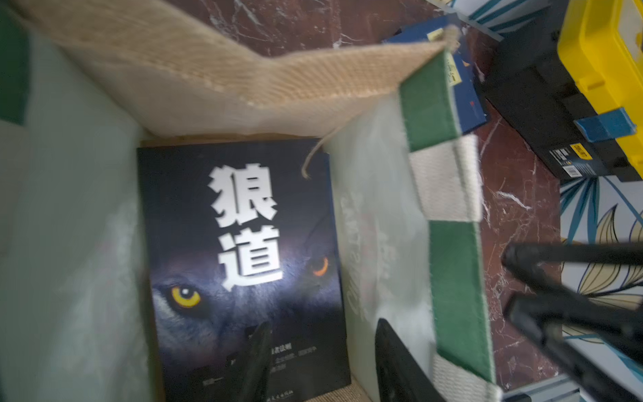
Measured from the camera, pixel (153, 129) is 0.17 m away.
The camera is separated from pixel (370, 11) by 0.38 m.
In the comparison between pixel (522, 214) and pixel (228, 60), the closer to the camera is pixel (228, 60).
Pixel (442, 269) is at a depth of 0.14 m.
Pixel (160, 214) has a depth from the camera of 0.17 m.
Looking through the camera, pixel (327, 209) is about 0.21 m away.
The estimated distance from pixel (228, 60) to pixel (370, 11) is 0.40 m.
